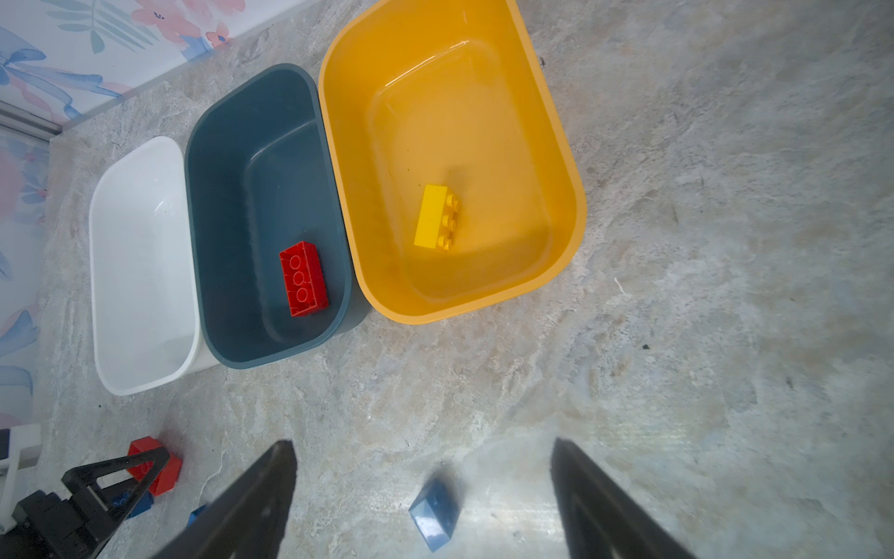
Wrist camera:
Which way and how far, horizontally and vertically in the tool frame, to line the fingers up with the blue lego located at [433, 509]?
9 mm to the right / 165 mm down
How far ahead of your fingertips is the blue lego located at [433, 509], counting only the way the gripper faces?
Around 77 mm
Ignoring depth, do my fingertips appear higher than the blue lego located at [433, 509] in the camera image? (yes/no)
Yes
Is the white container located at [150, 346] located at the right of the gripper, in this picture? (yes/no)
No
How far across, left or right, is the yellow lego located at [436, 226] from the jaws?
12 mm to the right
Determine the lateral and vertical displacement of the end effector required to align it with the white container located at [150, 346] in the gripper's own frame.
331 mm to the left / 153 mm down
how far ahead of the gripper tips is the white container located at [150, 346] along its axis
Around 250 mm
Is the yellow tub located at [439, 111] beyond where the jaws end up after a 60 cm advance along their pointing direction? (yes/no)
No
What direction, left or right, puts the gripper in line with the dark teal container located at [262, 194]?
Left
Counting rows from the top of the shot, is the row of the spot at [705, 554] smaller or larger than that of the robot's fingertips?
Larger
